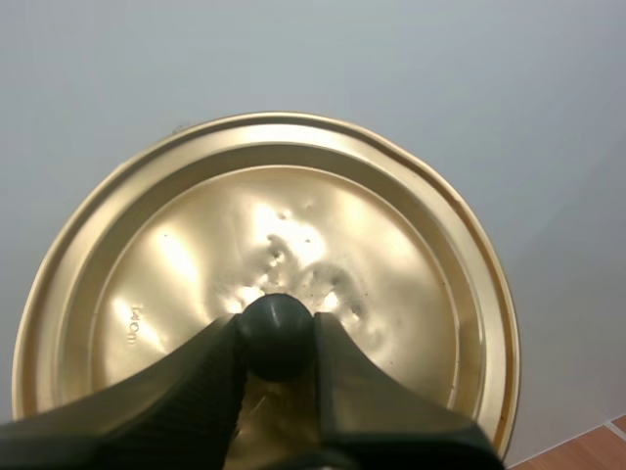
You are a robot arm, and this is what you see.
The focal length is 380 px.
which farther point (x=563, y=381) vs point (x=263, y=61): point (x=563, y=381)
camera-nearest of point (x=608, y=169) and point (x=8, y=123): point (x=8, y=123)
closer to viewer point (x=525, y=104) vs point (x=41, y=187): point (x=41, y=187)
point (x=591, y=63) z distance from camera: 39.4 centimeters
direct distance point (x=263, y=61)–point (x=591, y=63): 34.2 centimeters
